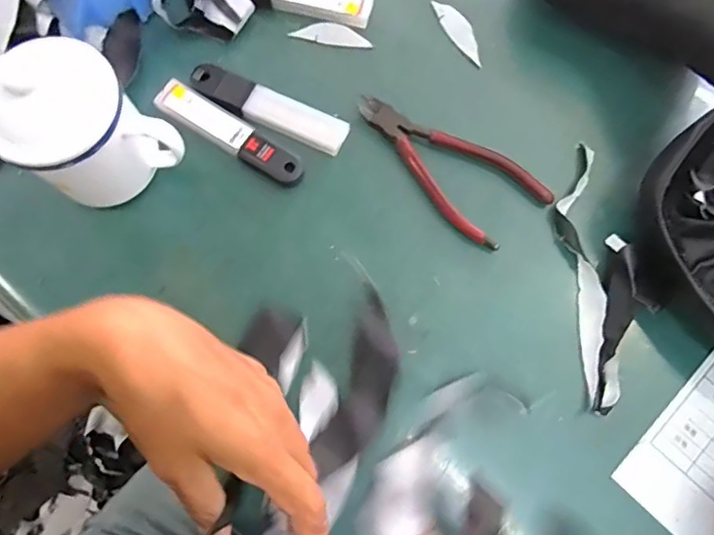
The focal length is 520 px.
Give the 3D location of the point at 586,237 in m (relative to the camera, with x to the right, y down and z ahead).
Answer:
(0.166, -0.021, 0.379)

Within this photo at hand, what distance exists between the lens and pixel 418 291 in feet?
1.229

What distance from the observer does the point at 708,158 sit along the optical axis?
13.37 inches

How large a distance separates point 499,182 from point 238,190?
0.647 ft

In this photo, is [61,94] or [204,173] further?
[204,173]

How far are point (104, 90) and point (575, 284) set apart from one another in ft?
1.094

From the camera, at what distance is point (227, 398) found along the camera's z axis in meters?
0.229

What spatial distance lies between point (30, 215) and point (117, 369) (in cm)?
26.4

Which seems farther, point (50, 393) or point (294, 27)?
point (294, 27)

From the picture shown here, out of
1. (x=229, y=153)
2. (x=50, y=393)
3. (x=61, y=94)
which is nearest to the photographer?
(x=50, y=393)

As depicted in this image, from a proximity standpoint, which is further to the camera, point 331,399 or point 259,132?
point 259,132

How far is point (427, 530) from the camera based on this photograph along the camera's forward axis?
0.318m

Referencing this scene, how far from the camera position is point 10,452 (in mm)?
275

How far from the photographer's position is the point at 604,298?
1.188 feet

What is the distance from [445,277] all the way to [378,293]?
5.0 cm

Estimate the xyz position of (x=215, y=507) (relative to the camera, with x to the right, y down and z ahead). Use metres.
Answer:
(-0.066, 0.112, 0.244)

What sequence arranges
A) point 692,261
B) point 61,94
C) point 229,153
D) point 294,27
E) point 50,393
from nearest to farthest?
point 50,393
point 61,94
point 692,261
point 229,153
point 294,27

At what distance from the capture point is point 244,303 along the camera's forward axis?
0.367 m

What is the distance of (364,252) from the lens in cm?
38.0

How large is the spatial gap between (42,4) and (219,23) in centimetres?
13.1

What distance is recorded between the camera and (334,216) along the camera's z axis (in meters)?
0.386

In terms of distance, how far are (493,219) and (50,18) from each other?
375 mm

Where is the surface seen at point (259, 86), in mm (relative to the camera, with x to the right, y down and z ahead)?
(-75, -140, 404)
